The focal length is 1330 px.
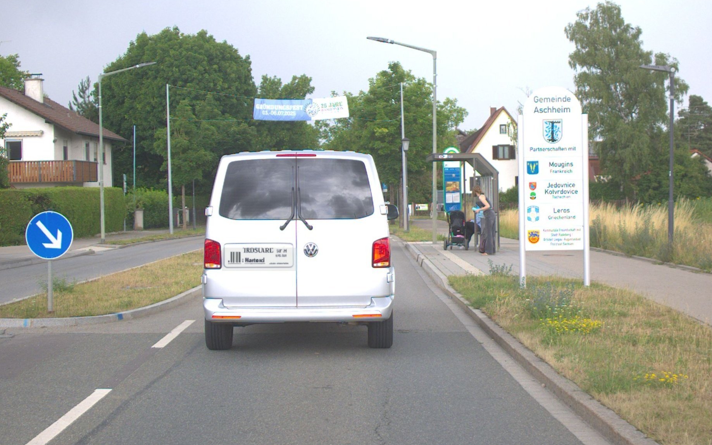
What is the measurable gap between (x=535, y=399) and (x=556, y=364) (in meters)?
1.24

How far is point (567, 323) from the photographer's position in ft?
44.8

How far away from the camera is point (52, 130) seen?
75253mm

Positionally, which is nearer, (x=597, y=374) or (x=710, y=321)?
(x=597, y=374)

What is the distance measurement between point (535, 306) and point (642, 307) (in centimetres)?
153

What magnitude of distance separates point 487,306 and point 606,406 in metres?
7.69

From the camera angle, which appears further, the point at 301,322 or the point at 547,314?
the point at 547,314

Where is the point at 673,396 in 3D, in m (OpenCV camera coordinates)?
(2.21, 1.20, 9.25)

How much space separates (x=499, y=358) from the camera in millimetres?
12409

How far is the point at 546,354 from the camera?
463 inches

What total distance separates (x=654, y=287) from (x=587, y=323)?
7547 mm

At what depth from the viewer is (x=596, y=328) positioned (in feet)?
42.3

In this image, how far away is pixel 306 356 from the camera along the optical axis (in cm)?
1271

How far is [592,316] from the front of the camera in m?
14.3

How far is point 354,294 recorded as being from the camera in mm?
12162

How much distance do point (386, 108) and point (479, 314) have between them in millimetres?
49821

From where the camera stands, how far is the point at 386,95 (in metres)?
66.3

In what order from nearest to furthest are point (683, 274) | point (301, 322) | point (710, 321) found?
point (301, 322)
point (710, 321)
point (683, 274)

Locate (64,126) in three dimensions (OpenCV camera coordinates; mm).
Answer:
(-16591, -5412, 75420)

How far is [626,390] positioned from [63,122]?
68911 millimetres

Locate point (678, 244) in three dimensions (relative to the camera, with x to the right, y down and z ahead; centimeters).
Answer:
(684, 47, 2823)

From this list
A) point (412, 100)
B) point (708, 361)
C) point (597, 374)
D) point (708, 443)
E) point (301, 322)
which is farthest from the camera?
point (412, 100)

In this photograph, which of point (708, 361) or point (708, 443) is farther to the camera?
point (708, 361)
